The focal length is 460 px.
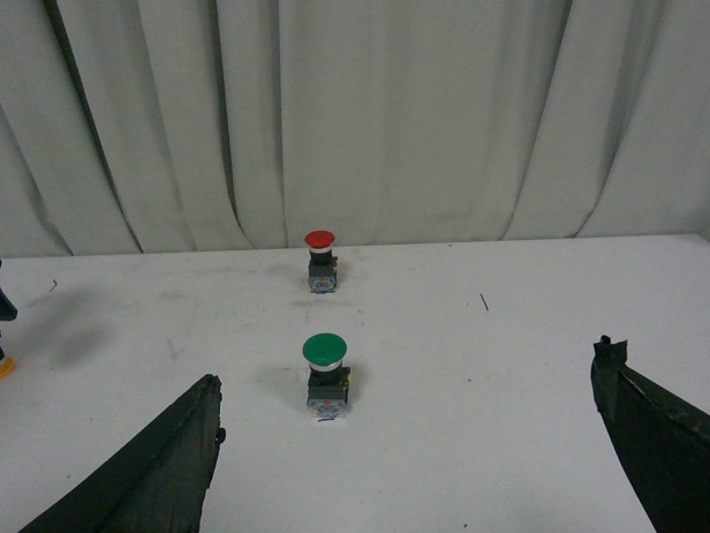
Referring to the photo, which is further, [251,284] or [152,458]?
[251,284]

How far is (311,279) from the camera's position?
602mm

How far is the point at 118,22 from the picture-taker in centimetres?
53.3

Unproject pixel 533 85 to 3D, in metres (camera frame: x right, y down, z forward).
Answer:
(0.229, -0.232, 0.591)

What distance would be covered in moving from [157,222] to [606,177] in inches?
26.22

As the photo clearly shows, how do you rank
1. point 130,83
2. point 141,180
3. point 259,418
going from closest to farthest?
point 259,418 < point 130,83 < point 141,180

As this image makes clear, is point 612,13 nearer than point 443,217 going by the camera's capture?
Yes

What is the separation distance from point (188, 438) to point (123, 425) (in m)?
0.409

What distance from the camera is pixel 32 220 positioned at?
68.0cm

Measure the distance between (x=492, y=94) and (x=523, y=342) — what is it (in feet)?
1.023

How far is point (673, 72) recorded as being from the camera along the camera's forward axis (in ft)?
1.886

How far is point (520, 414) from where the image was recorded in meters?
0.428

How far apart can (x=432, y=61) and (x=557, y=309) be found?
34.1 centimetres

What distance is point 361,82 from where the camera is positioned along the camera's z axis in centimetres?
57.1

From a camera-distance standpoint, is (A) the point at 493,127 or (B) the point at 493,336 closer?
(B) the point at 493,336

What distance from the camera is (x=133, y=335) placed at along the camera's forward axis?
547 millimetres

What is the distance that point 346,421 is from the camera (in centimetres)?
42.5

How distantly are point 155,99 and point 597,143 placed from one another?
59.2 centimetres

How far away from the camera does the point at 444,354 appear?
50.2 cm

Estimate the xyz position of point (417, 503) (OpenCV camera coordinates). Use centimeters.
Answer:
(4.9, 18.5, 35.3)

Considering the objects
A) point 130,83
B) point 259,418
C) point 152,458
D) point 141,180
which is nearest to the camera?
point 152,458

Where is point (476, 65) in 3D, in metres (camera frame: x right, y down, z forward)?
(0.148, -0.245, 0.560)

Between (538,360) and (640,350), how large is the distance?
11.7 cm
